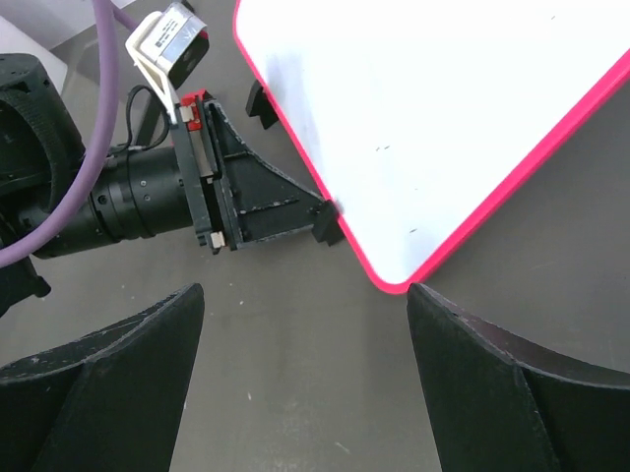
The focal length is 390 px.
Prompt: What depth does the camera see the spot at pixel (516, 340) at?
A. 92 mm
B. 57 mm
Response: A. 92 mm

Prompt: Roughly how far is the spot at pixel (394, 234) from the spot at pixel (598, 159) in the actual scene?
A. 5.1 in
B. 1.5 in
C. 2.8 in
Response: A. 5.1 in

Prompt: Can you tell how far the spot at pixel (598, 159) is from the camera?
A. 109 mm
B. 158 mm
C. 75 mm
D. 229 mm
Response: D. 229 mm

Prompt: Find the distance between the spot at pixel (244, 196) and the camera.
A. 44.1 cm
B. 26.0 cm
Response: B. 26.0 cm

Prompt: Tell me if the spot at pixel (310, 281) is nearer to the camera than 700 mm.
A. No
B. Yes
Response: B. Yes

